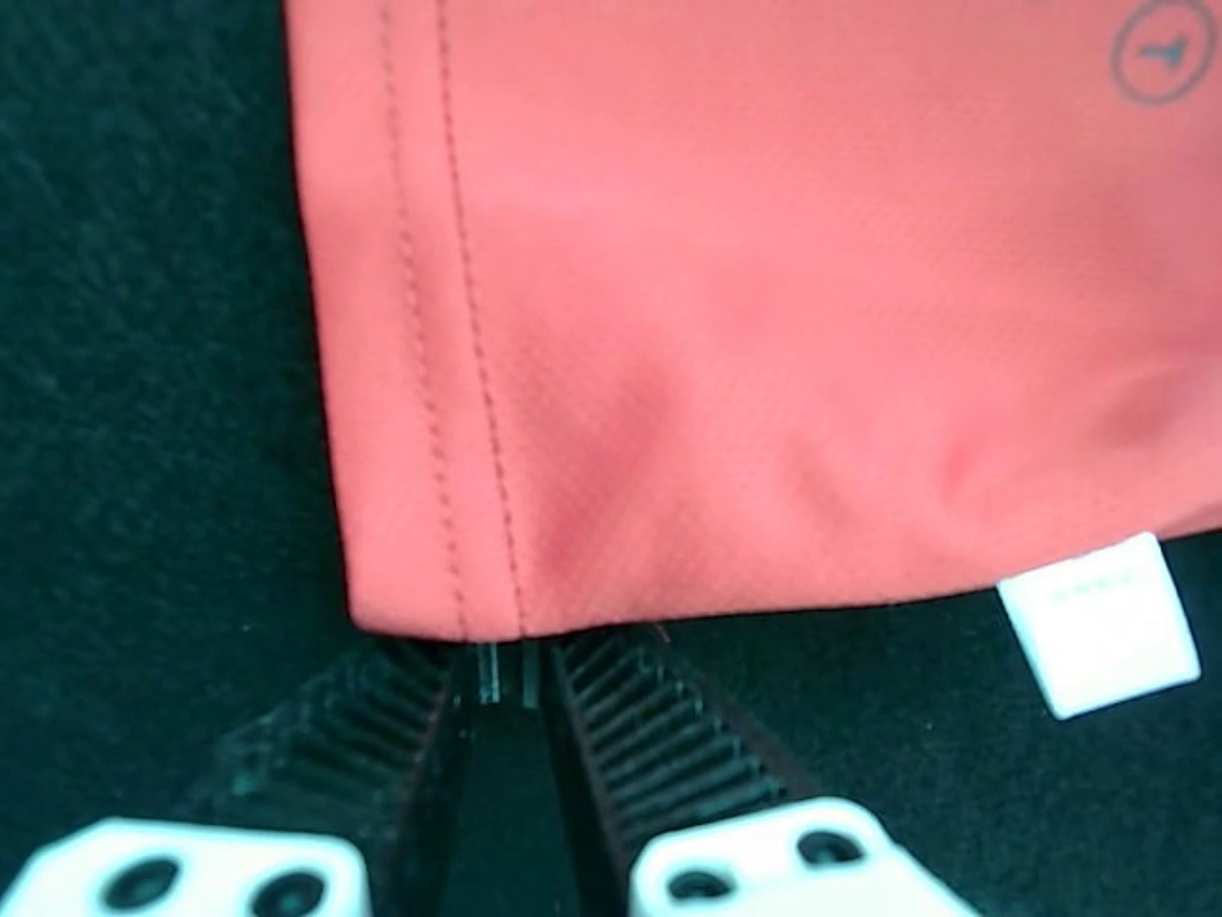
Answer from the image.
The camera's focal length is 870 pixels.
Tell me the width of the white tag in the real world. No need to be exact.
2 centimeters
